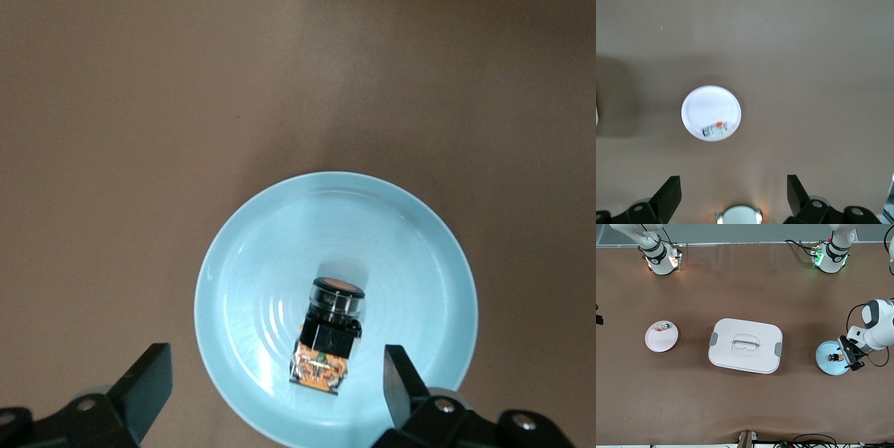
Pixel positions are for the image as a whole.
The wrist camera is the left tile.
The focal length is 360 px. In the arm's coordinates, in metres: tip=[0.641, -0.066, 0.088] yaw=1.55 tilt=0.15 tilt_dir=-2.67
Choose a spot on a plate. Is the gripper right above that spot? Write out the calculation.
Plate: at (241, 280)
Where the gripper would land: (295, 323)
Gap right in the picture ~ -0.038 m
Gap up in the picture ~ 0.030 m
Picture right, in the arm's axes = (cos(yaw), sin(yaw)) = (cos(1.55), sin(1.55)) = (0.021, 1.000)
Picture up, in the arm's axes = (-sin(yaw), cos(yaw)) = (-1.000, 0.021)
Move = gap right * picture right + gap up * picture up = -0.038 * (0.021, 1.000) + 0.030 * (-1.000, 0.021) = (-0.031, -0.037) m
Target = tip + move = (0.641, -0.066) + (-0.031, -0.037) = (0.610, -0.103) m
Distance to move = sqrt((-0.031)**2 + (-0.037)**2) = 0.048 m
Lined up (within 0.02 m)? 0.048 >= 0.02, so no
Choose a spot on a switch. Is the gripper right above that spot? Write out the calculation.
Switch: at (327, 327)
Where the gripper would land: (295, 323)
Gap right in the picture ~ 0.022 m
Gap up in the picture ~ 0.003 m
Picture right, in the arm's axes = (cos(yaw), sin(yaw)) = (cos(1.55), sin(1.55)) = (0.021, 1.000)
Picture up, in the arm's axes = (-sin(yaw), cos(yaw)) = (-1.000, 0.021)
Move = gap right * picture right + gap up * picture up = 0.022 * (0.021, 1.000) + 0.003 * (-1.000, 0.021) = (-0.003, 0.022) m
Target = tip + move = (0.641, -0.066) + (-0.003, 0.022) = (0.638, -0.044) m
Distance to move = sqrt((-0.003)**2 + 0.022**2) = 0.022 m
Lined up (within 0.02 m)? 0.022 >= 0.02, so no
